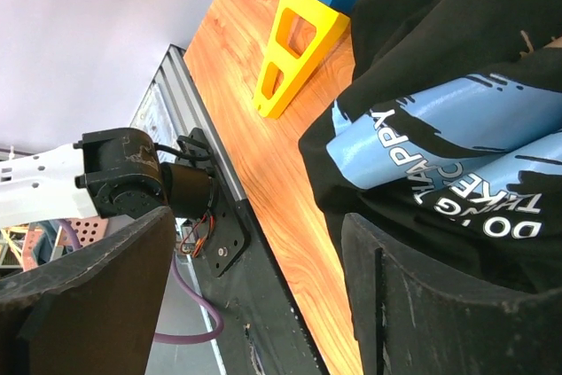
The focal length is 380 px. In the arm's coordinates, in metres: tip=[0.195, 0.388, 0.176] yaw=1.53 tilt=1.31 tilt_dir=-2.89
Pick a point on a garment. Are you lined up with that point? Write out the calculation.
Garment: at (478, 144)
Going straight down, the gripper lands at: (442, 244)
Gap right in the image ≈ 0.061 m
Gap up in the image ≈ 0.033 m
Image right, in the arm's axes = (cos(yaw), sin(yaw)) = (cos(1.53), sin(1.53)) = (0.041, 0.999)
Image up, in the arm's axes = (-sin(yaw), cos(yaw)) = (-0.999, 0.041)
Move = gap right × image right + gap up × image up = 0.061 × (0.041, 0.999) + 0.033 × (-0.999, 0.041) = (-0.030, 0.062) m
New position = tip + move = (0.195, 0.388) + (-0.030, 0.062) = (0.165, 0.450) m
Length of the move = √((-0.030)² + 0.062²) = 0.069 m
Lined up (within 0.02 m)? 0.069 ≥ 0.02, so no
